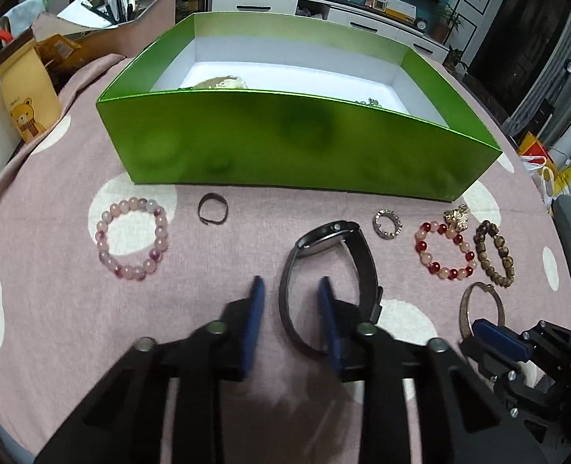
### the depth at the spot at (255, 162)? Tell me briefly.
Roughly 13.7 centimeters from the viewpoint.

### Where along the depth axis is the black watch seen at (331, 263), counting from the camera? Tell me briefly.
Estimated at 14.2 centimeters.

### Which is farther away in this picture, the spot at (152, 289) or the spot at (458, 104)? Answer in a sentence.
The spot at (458, 104) is more distant.

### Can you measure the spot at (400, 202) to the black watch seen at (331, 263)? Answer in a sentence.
It's about 8.2 centimeters.

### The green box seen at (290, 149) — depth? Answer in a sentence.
I'd estimate 12.9 centimeters.

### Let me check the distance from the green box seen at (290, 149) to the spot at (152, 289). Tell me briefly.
Approximately 11.1 centimeters.

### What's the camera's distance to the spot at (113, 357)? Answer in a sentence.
It's about 9.5 centimeters away.

